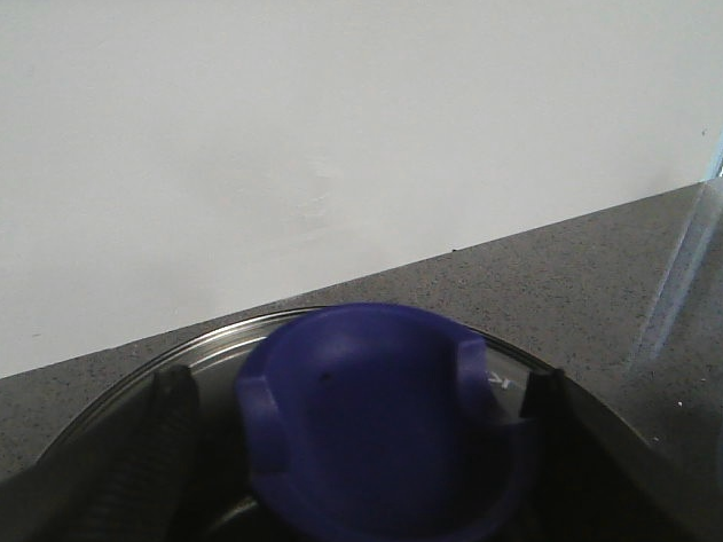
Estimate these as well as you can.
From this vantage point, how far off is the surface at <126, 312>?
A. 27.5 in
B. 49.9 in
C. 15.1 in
C
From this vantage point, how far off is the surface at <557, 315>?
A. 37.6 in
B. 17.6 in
B
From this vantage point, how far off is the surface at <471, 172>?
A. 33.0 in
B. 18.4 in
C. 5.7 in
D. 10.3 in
B
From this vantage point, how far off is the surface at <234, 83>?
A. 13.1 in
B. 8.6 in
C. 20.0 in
A
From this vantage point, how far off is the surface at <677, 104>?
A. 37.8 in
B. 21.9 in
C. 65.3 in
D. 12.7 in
B
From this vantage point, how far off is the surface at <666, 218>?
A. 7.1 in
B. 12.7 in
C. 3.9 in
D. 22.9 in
D
